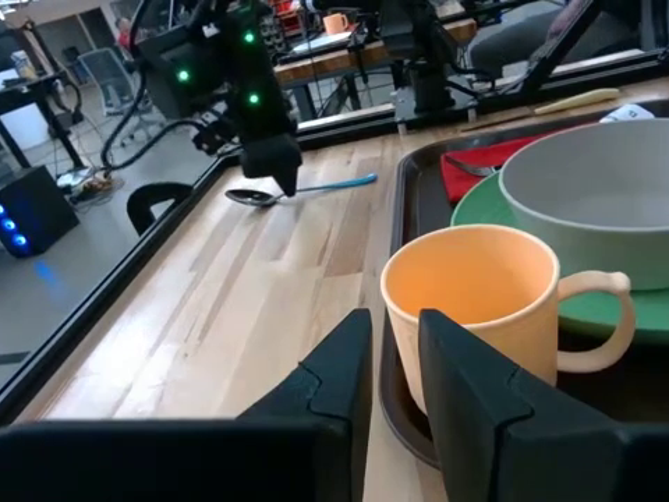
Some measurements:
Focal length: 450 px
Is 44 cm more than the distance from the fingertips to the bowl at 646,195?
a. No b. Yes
b
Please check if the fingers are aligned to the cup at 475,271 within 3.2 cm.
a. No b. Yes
a
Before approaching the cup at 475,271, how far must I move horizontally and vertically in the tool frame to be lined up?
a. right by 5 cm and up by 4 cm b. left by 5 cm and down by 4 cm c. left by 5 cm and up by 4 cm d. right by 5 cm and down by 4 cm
d
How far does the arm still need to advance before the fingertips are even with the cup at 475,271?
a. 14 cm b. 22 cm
a
